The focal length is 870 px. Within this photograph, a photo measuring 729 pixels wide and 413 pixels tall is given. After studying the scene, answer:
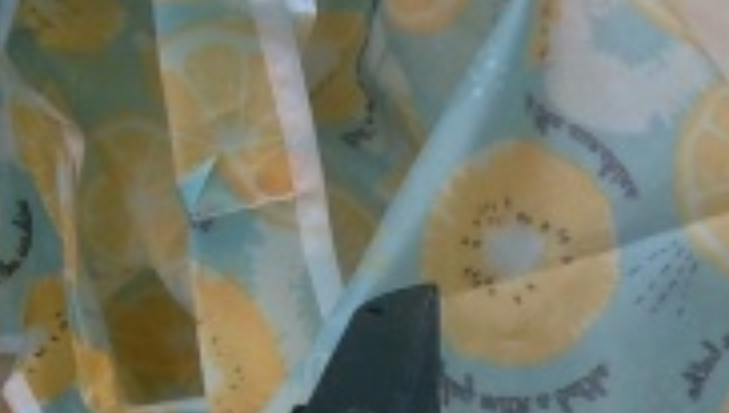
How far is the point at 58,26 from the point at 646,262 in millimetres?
146

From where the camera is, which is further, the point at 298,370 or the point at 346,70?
the point at 346,70

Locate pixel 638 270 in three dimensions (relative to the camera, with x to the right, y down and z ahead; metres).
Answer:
(0.058, 0.013, 0.177)

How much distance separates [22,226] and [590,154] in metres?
0.17

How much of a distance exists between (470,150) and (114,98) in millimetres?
101

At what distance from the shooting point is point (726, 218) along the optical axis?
180mm

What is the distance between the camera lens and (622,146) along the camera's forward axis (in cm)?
18.0

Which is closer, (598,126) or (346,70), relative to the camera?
(598,126)

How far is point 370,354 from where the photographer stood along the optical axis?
0.09 meters

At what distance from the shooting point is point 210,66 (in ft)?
0.59

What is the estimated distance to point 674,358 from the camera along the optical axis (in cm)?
17.5

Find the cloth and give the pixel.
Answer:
(334,162)

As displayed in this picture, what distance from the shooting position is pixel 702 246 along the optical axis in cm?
17.8

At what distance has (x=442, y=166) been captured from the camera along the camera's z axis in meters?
0.17

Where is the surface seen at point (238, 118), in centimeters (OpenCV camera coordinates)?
(-2.3, -1.7, 17.8)

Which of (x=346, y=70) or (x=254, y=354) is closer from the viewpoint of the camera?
(x=254, y=354)

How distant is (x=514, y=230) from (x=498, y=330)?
0.068ft

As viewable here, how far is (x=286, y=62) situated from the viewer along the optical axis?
180 mm
